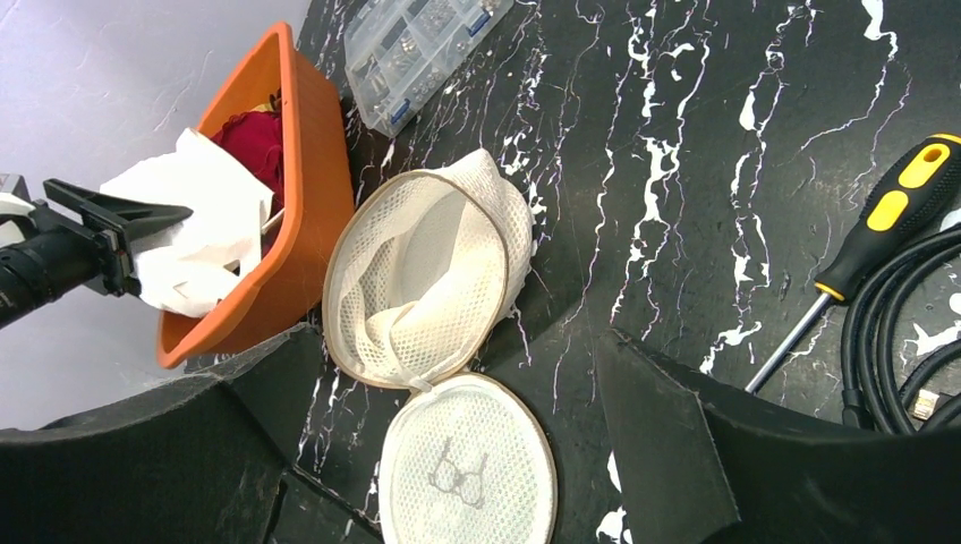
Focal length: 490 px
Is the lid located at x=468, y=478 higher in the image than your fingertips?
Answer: Nope.
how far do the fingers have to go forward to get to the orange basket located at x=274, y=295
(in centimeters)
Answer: 21.0 cm ahead.
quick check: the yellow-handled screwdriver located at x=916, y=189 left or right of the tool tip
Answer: Right.
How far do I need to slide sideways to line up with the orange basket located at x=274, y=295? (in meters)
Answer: My estimate is 0.189 m to the left.
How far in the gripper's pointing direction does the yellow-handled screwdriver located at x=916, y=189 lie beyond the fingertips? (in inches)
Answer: Looks like 3.3 in.
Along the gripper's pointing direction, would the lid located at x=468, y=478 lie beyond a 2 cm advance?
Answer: Yep.
